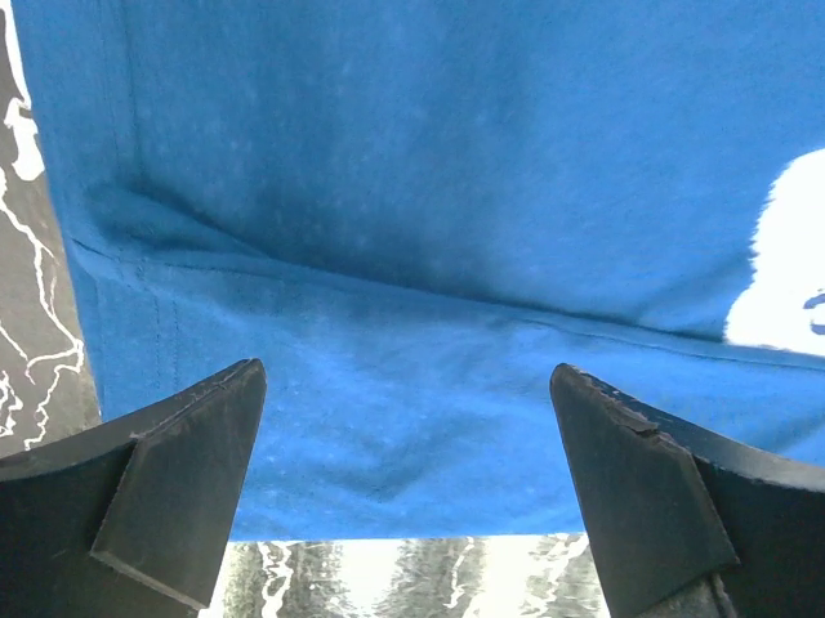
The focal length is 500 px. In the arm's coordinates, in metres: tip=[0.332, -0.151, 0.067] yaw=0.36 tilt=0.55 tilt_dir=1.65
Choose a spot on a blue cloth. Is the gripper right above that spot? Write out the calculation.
Blue cloth: pixel (417, 205)
Where the gripper would land: (388, 320)
Offset right in the image ≈ 0.012 m
Offset up in the image ≈ 0.045 m
Image right, in the arm's axes = (cos(yaw), sin(yaw)) = (cos(0.36), sin(0.36)) = (0.936, 0.352)
Image up, in the arm's axes = (-sin(yaw), cos(yaw)) = (-0.352, 0.936)
Move = offset right × image right + offset up × image up = 0.012 × (0.936, 0.352) + 0.045 × (-0.352, 0.936) = (-0.005, 0.046) m
New position = tip + move = (0.332, -0.151) + (-0.005, 0.046) = (0.327, -0.105) m
Length of the move = √((-0.005)² + 0.046²) = 0.046 m
Lined up (within 0.02 m)? 0.046 ≥ 0.02, so no
